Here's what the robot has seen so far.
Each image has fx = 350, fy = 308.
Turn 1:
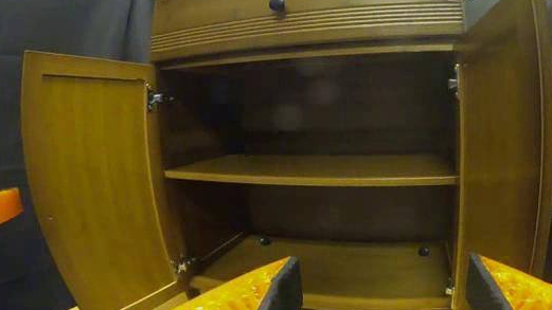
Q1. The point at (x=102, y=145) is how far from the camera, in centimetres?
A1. Around 50.4 centimetres

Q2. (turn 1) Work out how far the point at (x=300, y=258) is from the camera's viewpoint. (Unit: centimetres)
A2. Around 79.6 centimetres

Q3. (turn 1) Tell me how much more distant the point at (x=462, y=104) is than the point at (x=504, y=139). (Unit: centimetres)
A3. Around 16.2 centimetres

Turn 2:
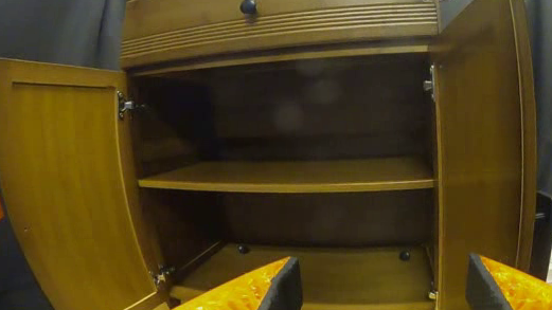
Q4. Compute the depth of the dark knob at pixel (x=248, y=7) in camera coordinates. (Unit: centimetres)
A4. Around 47.6 centimetres

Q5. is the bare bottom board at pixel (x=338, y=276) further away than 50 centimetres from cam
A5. Yes

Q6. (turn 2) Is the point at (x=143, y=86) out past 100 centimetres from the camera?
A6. No

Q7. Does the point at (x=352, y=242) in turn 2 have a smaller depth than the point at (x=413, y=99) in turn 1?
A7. No

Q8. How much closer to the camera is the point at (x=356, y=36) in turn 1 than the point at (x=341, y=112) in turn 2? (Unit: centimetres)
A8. 34.9 centimetres

